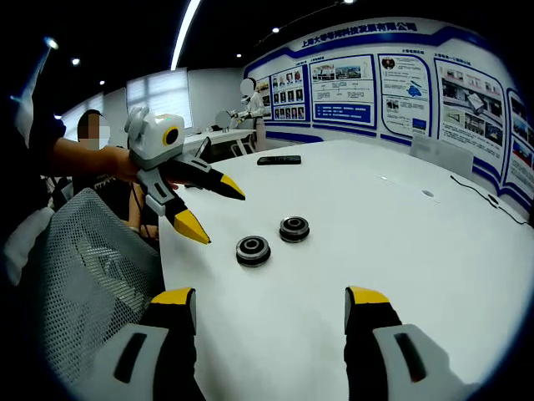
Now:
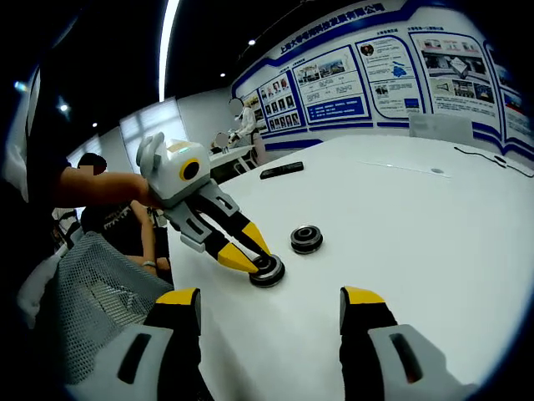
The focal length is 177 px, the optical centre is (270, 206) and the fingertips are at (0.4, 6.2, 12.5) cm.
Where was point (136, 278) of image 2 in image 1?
[126, 241]
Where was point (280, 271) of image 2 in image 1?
[266, 254]
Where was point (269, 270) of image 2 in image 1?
[255, 251]
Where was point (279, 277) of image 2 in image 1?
[264, 259]
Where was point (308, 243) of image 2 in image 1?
[295, 233]
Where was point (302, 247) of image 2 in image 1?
[289, 235]
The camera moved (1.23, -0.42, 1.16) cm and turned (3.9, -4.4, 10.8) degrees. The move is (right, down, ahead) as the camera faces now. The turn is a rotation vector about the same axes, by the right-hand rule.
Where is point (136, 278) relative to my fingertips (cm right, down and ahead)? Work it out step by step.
Same point in image 1: (126, 241)
Lens distortion: too large to triangulate
Estimated depth ~ 18.7 cm
Right of the camera ~ -19.6 cm
Down from the camera ~ 10.5 cm
From the fingertips = (right, down, depth) - fingertips = (-19.6, 10.5, 18.7) - (0.4, 6.2, 12.5) = (-20.0, 4.3, 6.2) cm
Would closing now pinch that exact spot? no
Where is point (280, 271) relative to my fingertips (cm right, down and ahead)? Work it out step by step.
Same point in image 1: (266, 254)
Lens distortion: too large to triangulate
Estimated depth ~ 19.2 cm
Right of the camera ~ 1.2 cm
Down from the camera ~ 7.4 cm
From the fingertips = (right, down, depth) - fingertips = (1.2, 7.4, 19.2) - (0.4, 6.2, 12.5) = (0.8, 1.2, 6.7) cm
Would closing now pinch that exact spot? no
